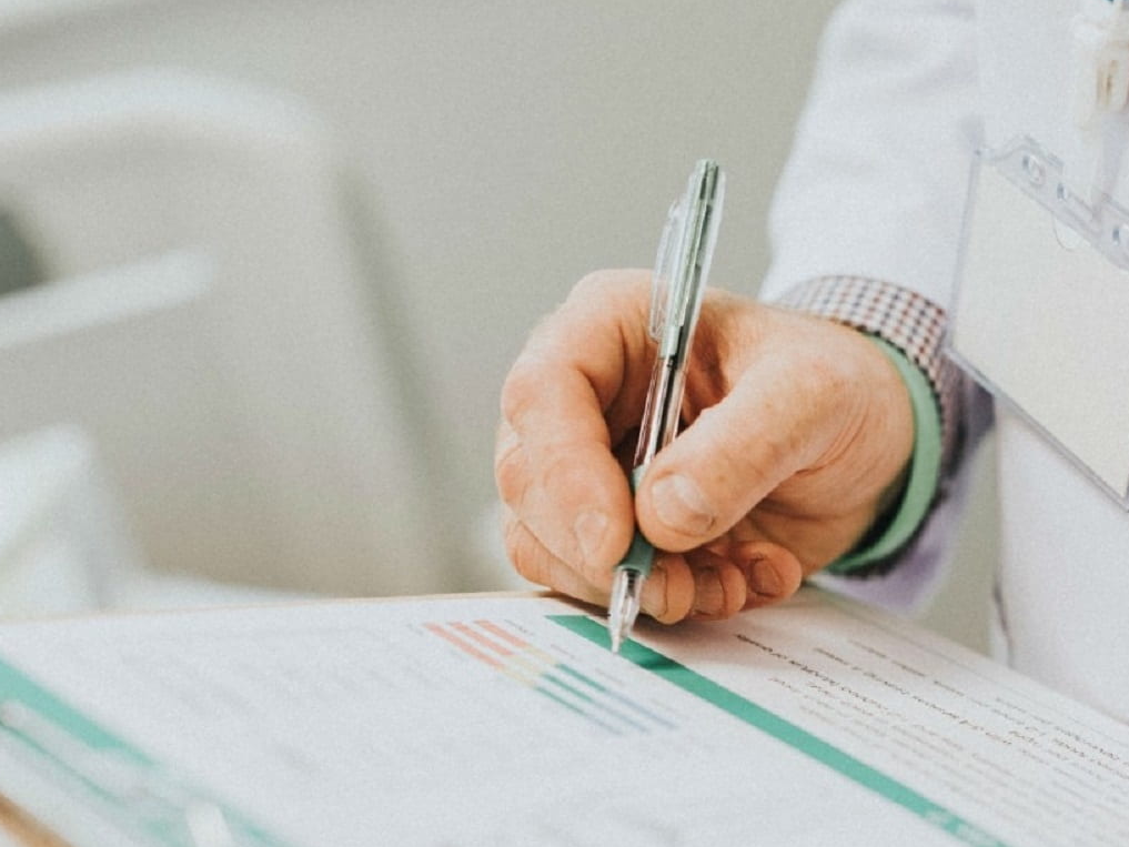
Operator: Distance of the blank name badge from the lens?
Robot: 0.644 m
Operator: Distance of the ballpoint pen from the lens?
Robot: 0.631 m
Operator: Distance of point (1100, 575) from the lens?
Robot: 0.666 m
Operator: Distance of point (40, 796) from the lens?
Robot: 0.480 m
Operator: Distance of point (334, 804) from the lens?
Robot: 0.486 m
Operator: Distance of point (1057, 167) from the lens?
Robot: 0.648 m
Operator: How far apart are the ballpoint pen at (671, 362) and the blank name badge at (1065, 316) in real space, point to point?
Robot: 0.113 m
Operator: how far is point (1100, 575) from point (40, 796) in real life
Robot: 0.311 m
